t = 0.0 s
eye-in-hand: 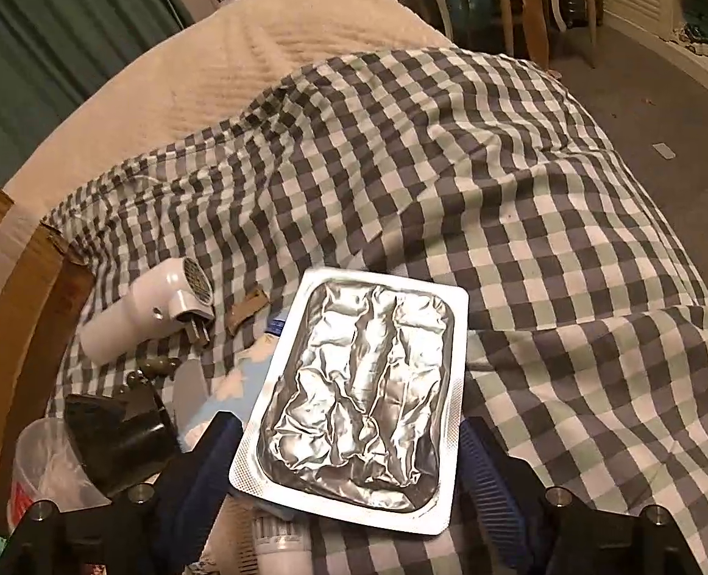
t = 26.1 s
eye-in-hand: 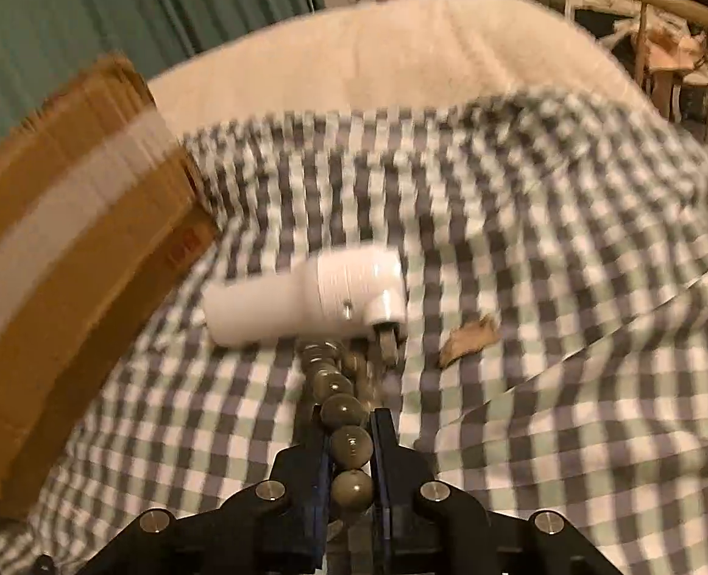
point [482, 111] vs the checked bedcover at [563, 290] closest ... The checked bedcover at [563, 290].
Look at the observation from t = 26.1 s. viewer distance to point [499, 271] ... 17.5 cm.
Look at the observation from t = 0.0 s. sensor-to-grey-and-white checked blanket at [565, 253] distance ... 14.5 cm.
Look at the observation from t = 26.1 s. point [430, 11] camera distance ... 31.7 cm.
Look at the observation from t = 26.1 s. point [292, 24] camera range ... 44.4 cm.
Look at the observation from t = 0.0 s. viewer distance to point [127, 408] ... 14.2 cm.
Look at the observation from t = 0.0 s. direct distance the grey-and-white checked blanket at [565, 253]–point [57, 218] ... 45.7 cm.
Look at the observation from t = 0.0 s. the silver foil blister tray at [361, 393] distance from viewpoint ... 11.7 cm.
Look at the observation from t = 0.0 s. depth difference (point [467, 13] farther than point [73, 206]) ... 115.7 cm.
